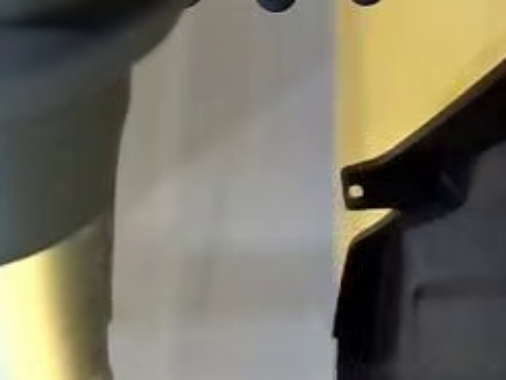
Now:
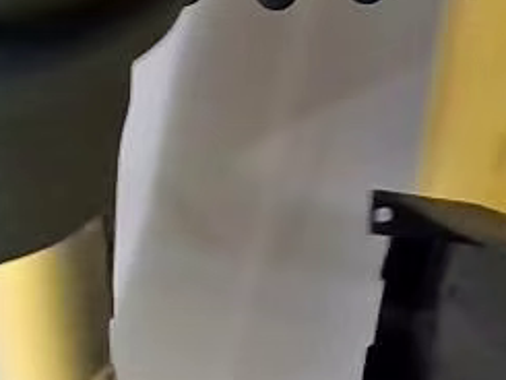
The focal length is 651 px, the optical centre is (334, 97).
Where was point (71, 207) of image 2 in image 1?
on the gripper
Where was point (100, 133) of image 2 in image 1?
on the gripper
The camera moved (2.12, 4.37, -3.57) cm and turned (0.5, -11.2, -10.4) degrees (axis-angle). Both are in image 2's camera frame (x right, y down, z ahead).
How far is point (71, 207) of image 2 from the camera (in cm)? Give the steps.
Same point in image 1: it moves with the camera, so can't triangulate
Depth ≈ 7.1 cm
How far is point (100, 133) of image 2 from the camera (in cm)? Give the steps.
Same point in image 1: it moves with the camera, so can't triangulate
Depth ≈ 6.8 cm
